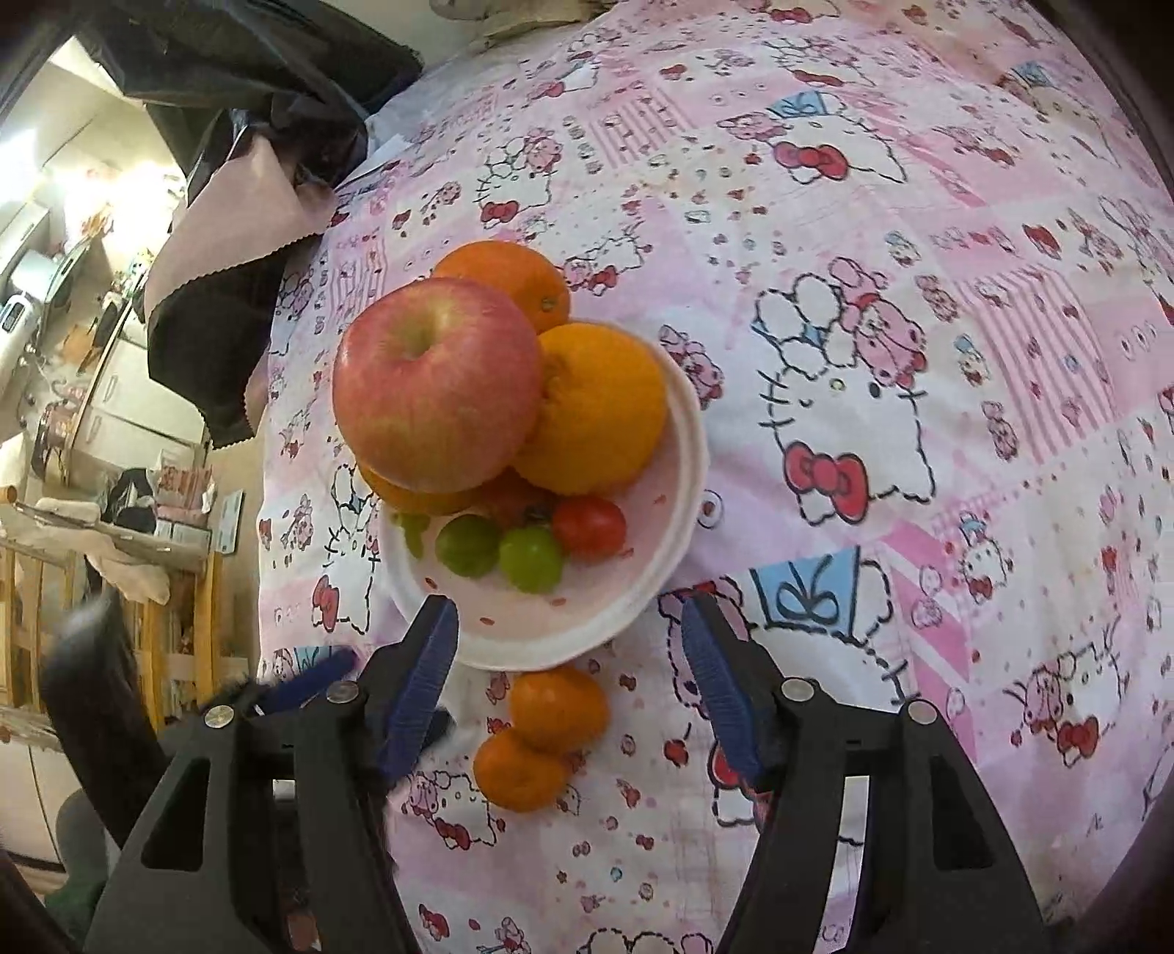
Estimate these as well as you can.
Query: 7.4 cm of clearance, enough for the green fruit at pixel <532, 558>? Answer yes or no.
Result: yes
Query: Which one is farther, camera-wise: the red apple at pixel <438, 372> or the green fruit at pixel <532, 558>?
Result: That's the green fruit.
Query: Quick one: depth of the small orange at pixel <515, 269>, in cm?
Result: About 20.6 cm from the camera.
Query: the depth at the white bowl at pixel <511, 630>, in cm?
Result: Roughly 21.9 cm.
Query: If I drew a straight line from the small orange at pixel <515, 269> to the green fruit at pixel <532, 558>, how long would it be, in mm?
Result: About 142 mm.
